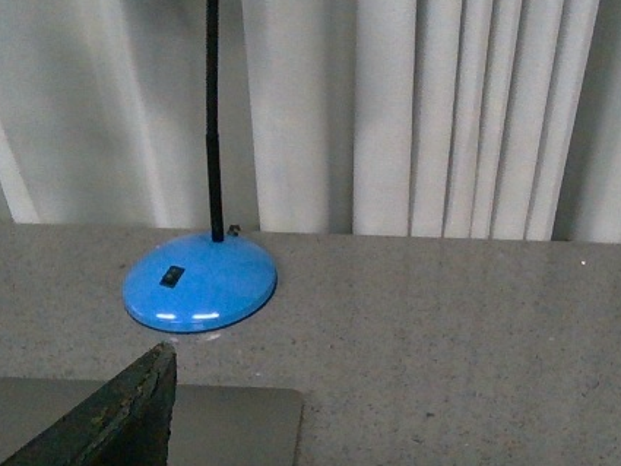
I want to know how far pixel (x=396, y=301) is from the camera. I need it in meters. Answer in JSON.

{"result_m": 0.525}

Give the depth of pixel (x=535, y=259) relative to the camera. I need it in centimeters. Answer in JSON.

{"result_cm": 57.5}

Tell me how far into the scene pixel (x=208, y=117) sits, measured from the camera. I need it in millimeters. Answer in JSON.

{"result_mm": 499}

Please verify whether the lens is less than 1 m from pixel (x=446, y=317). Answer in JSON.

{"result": true}

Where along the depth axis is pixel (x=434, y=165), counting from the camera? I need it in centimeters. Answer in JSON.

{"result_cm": 57.0}

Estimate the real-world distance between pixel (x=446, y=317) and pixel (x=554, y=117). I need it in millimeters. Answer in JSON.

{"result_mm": 215}

